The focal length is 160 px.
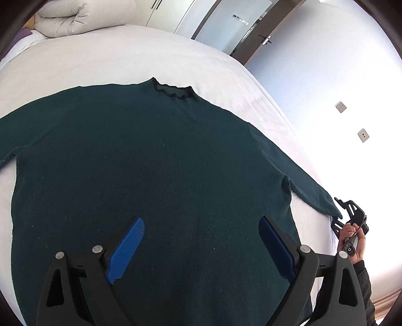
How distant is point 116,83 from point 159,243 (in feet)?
1.081

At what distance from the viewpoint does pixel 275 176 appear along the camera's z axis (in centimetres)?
30.6

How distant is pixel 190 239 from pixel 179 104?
0.840ft

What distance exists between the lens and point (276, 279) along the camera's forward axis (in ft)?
0.599

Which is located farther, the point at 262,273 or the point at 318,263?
the point at 262,273

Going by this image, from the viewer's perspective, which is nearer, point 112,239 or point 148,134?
point 112,239

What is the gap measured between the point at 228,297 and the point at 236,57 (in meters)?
2.893

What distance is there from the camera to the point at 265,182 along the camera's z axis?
0.279 metres

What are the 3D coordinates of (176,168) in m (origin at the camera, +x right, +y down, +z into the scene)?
(-0.033, -0.008, 0.210)

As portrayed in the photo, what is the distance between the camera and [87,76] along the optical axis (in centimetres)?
23.2

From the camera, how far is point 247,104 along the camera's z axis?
50.1cm

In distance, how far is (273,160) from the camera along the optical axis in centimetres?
34.9

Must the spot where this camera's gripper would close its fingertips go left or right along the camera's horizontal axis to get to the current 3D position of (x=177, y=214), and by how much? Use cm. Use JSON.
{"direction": "left", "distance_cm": 2.7}

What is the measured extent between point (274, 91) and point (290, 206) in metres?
1.842

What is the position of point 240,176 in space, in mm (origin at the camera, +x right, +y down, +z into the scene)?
(67, 4, 259)

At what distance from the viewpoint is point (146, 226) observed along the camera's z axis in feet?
0.506

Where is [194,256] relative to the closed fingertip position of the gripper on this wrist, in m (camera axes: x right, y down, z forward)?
(-0.007, 0.060, 0.028)

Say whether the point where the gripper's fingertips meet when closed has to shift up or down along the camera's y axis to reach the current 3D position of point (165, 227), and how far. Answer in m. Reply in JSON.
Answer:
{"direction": "down", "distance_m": 0.026}

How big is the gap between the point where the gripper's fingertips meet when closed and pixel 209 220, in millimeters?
68

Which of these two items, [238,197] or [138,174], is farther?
[238,197]

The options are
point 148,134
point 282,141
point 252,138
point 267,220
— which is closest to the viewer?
point 267,220

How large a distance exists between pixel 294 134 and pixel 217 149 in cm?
48.3

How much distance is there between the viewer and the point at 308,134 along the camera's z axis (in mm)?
1238

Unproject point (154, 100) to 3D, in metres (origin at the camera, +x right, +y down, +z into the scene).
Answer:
(-0.089, -0.142, 0.265)

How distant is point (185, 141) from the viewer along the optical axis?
241mm

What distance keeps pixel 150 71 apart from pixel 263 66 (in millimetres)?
2085

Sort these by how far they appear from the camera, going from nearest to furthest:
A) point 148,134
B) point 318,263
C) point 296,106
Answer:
point 318,263 → point 148,134 → point 296,106
